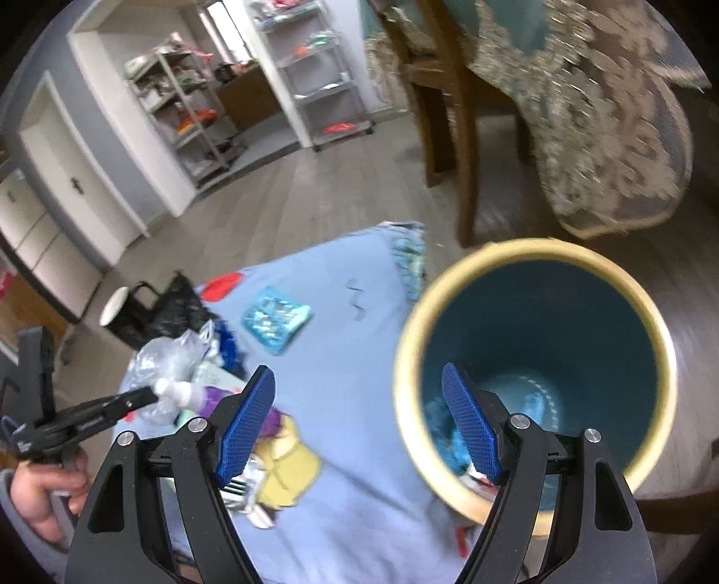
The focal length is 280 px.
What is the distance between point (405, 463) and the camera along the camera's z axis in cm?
18.7

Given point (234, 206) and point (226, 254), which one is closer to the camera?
point (226, 254)

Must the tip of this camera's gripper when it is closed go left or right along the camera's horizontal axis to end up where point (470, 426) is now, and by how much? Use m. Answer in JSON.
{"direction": "right", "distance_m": 0.036}

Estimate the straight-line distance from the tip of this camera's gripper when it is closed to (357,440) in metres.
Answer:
0.116

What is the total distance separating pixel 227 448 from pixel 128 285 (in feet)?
6.618

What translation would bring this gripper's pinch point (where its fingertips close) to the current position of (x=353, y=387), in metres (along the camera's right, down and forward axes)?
(-0.008, 0.047, 0.116)

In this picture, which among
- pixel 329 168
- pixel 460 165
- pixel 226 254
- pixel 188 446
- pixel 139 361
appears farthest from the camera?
pixel 329 168

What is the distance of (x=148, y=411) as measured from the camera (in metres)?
0.195

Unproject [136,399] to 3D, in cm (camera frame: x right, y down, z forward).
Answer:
(-21.3, 9.8, 18.5)

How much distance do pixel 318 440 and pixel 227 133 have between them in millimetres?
2831

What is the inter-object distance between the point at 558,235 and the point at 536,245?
0.456 meters

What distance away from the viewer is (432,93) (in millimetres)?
595

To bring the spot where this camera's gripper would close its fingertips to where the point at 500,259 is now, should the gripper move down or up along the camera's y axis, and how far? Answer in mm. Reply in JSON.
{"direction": "up", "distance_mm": 73}

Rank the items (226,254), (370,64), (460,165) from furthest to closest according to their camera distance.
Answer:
(226,254), (370,64), (460,165)

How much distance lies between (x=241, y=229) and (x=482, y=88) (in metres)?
1.040

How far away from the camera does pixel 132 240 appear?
79.63 inches

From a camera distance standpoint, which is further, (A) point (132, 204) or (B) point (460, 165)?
(A) point (132, 204)

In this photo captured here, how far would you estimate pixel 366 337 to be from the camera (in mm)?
272

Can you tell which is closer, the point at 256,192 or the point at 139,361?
the point at 139,361

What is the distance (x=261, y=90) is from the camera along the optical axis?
2453 mm

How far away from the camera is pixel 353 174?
1.027 m

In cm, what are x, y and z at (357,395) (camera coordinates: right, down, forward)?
(-0.3, 8.9, 23.8)

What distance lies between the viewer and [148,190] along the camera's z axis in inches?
59.87

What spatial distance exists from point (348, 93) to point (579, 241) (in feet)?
4.830

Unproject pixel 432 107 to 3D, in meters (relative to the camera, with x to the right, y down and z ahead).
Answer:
(0.202, -0.533, 0.625)

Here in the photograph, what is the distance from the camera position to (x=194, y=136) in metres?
1.618

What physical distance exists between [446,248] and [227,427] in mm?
639
